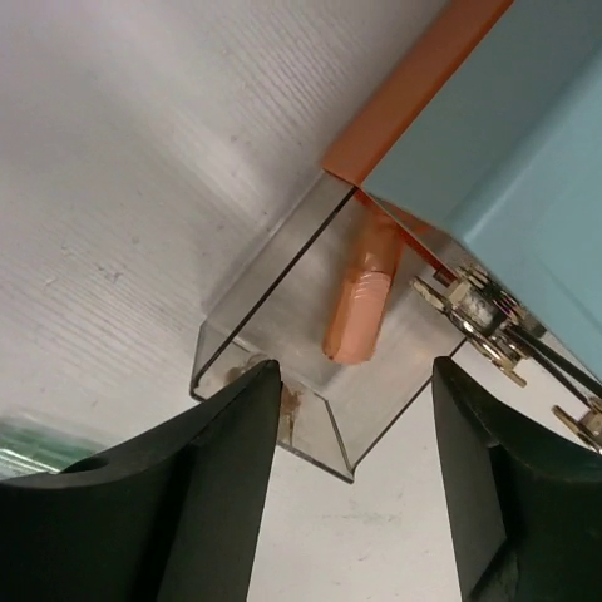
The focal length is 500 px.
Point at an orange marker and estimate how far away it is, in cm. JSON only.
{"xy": [361, 301], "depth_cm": 23.9}
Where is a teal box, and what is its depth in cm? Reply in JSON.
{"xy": [597, 163], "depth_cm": 10.4}
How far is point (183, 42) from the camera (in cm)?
19.8
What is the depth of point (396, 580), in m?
0.345
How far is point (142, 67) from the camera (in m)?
0.197
